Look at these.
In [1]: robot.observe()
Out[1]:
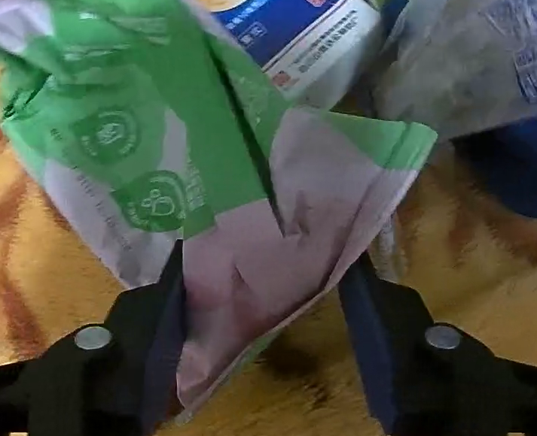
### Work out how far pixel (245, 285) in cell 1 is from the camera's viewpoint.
106 millimeters

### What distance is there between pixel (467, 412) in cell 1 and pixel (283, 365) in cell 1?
68 millimeters

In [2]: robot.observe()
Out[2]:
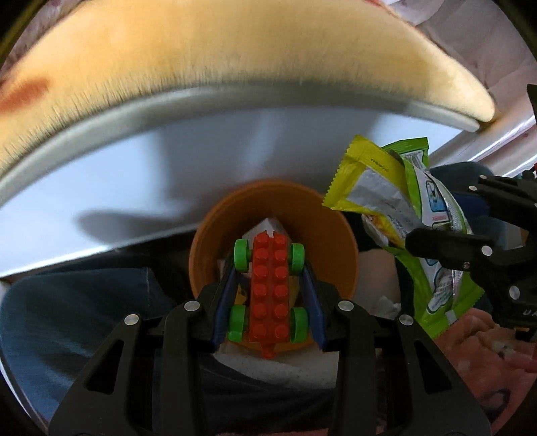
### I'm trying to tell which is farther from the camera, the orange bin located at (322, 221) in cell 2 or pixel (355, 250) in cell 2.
The orange bin located at (322, 221) in cell 2

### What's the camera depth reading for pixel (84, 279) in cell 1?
151 millimeters

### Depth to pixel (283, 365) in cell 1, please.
126 millimeters

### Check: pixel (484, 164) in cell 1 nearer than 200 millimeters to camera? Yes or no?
Yes

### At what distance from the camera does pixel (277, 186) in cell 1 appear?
106 millimeters

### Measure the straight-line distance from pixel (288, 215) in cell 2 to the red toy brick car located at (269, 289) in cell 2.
290 millimeters

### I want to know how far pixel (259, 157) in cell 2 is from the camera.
246 millimeters

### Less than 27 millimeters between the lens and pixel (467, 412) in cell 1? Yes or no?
No

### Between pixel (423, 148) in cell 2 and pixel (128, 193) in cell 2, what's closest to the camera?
Pixel (423, 148) in cell 2

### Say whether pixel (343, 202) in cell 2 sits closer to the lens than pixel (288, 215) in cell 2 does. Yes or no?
Yes

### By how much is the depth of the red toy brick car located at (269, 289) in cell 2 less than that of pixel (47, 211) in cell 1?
65 millimeters

